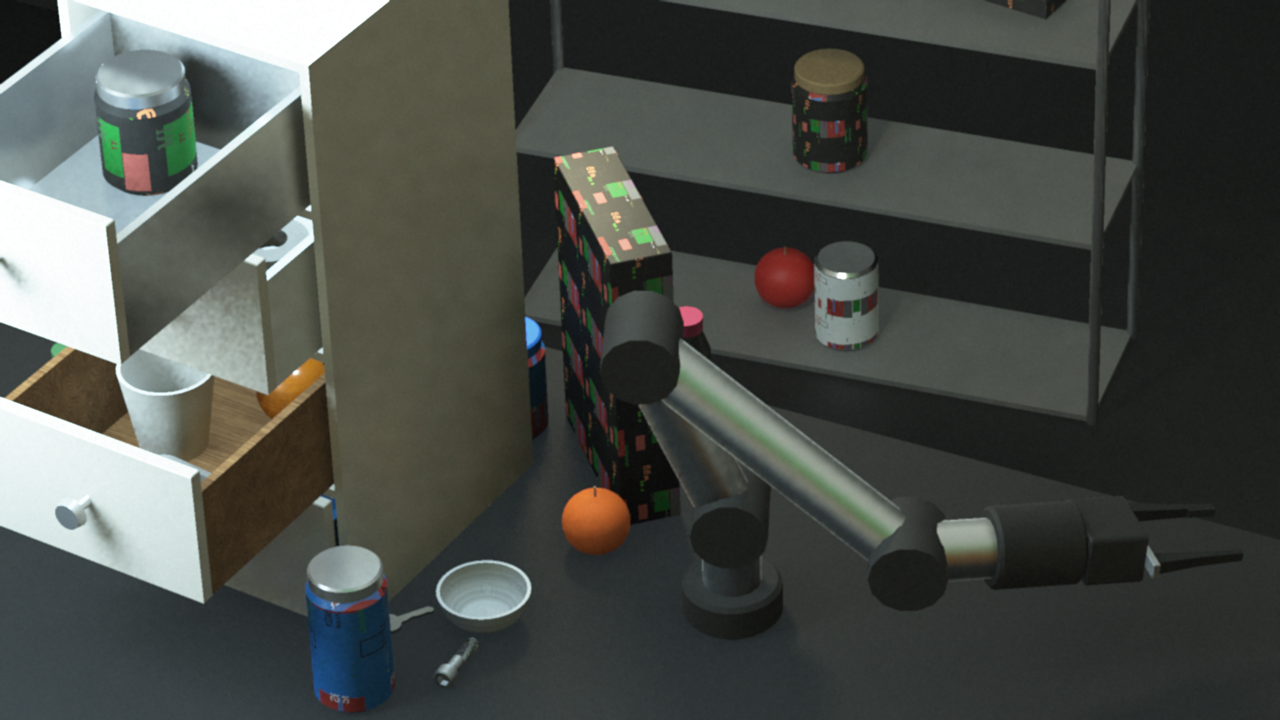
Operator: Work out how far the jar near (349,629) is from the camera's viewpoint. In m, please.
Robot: Roughly 4.0 metres
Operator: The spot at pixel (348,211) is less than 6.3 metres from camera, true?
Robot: Yes
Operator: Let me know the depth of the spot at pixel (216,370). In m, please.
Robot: Roughly 4.0 metres
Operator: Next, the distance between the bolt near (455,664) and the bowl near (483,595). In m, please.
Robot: Roughly 0.1 metres
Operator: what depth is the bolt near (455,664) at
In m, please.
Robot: Roughly 4.1 metres
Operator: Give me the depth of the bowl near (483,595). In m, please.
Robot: Roughly 4.2 metres
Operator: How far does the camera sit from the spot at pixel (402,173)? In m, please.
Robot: Roughly 4.0 metres
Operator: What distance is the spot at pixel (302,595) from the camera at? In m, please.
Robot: Roughly 4.2 metres
